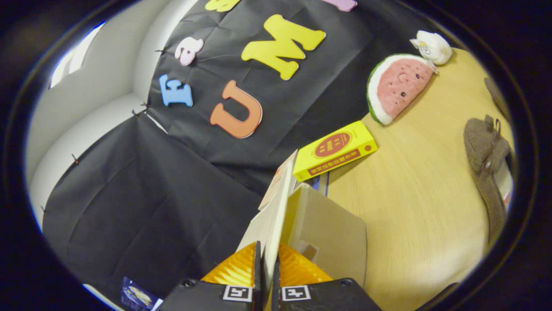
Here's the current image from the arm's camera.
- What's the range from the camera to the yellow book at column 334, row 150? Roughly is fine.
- The yellow book at column 334, row 150 sits about 47 centimeters away.
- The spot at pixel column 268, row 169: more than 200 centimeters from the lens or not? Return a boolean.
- false
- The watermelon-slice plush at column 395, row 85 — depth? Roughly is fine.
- Depth: 32 centimeters.
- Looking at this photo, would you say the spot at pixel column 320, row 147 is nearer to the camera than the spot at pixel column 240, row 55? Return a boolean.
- true
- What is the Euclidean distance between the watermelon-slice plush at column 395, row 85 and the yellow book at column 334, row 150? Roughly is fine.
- My estimate is 30 centimeters.
